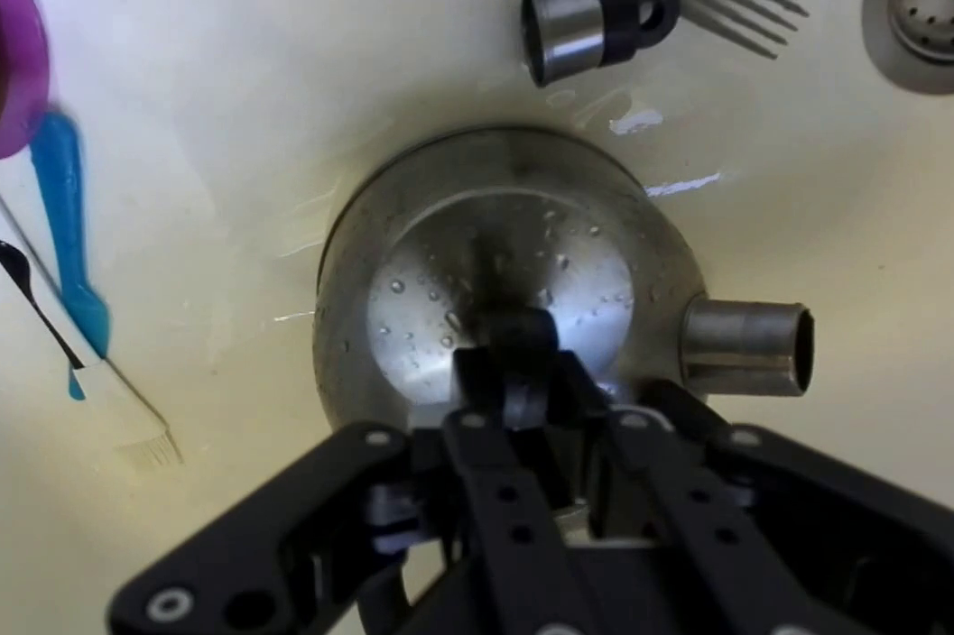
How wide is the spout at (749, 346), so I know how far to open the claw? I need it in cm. 4.4
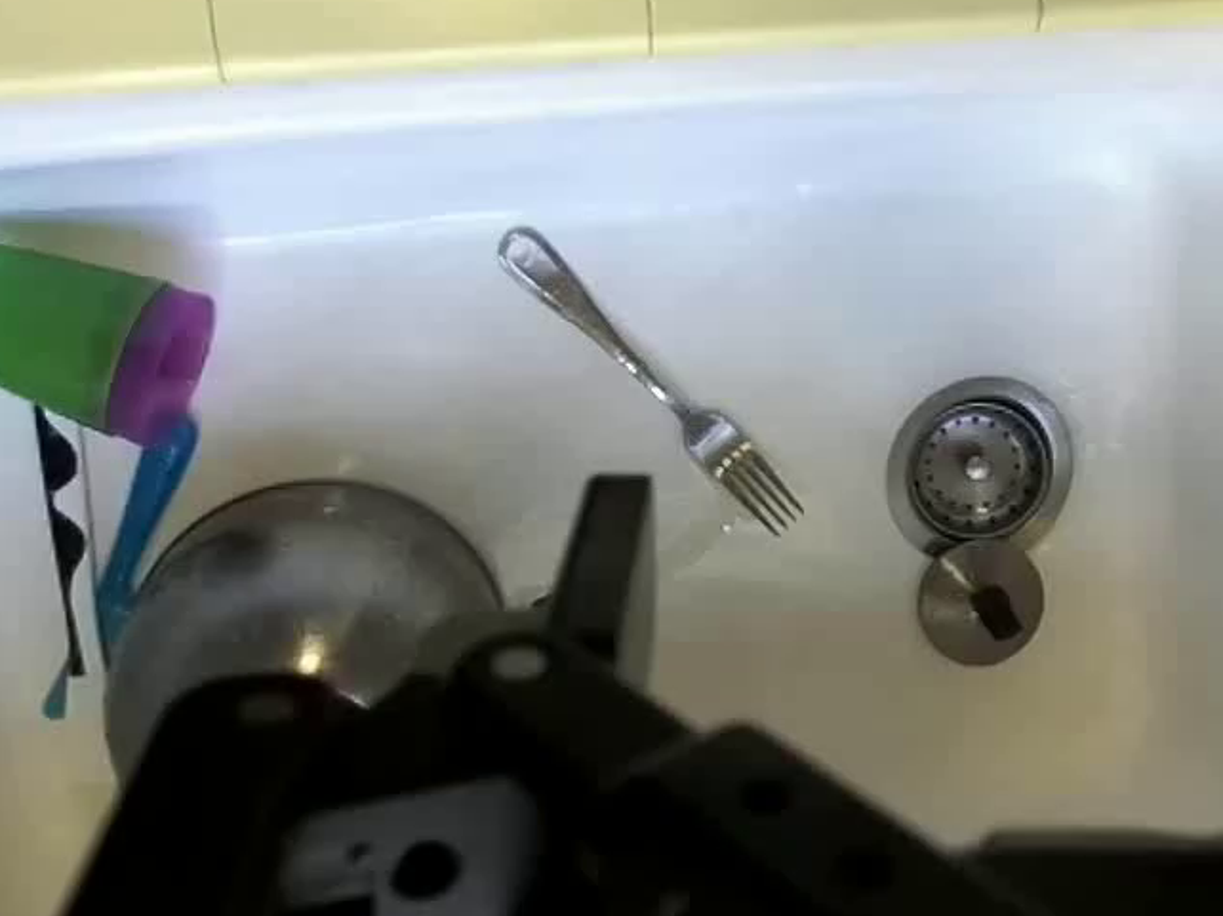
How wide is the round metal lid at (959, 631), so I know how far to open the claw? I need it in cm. 7.4
